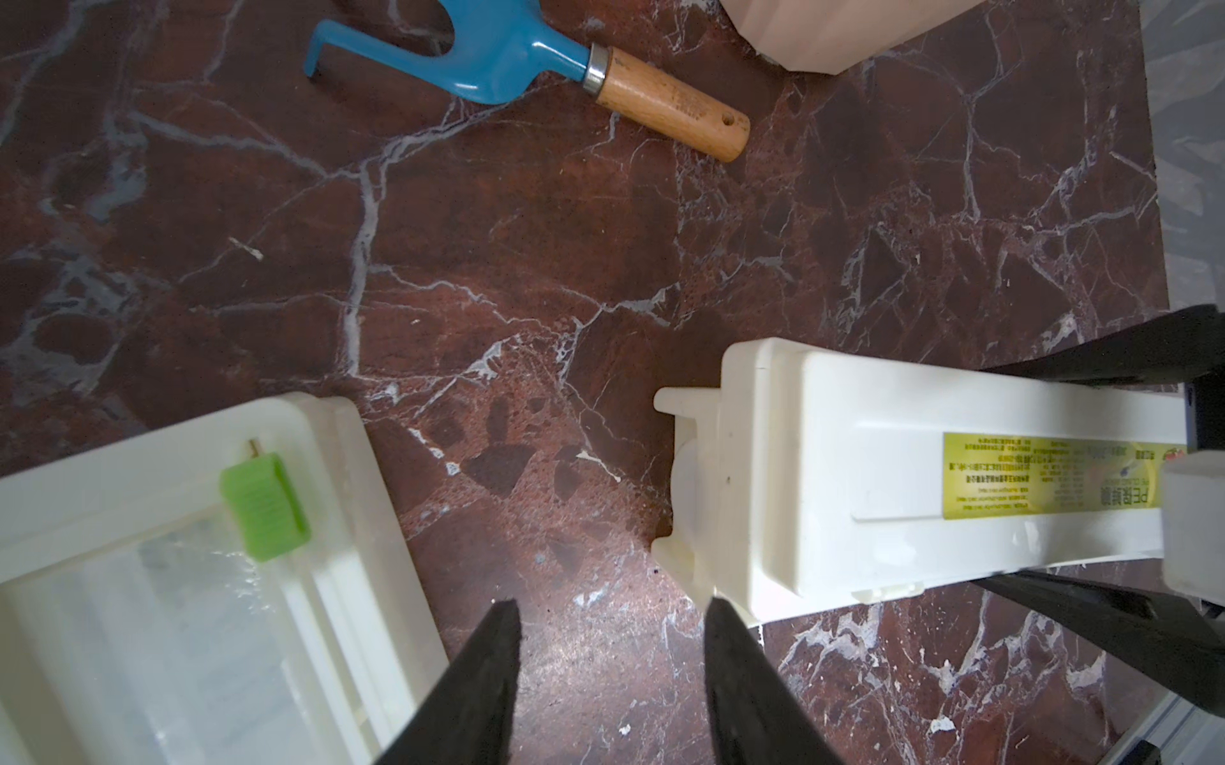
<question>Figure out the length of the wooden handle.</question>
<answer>77 mm.</answer>
